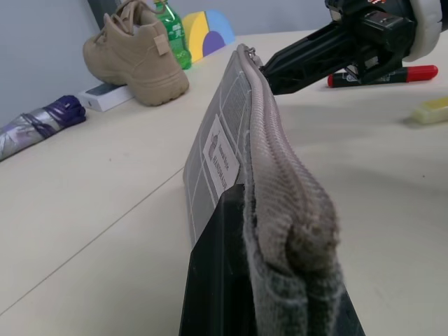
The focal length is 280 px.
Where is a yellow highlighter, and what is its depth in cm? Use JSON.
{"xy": [428, 110], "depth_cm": 26.2}
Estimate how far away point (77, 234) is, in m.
0.249
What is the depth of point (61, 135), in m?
0.472
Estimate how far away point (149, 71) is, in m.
0.443
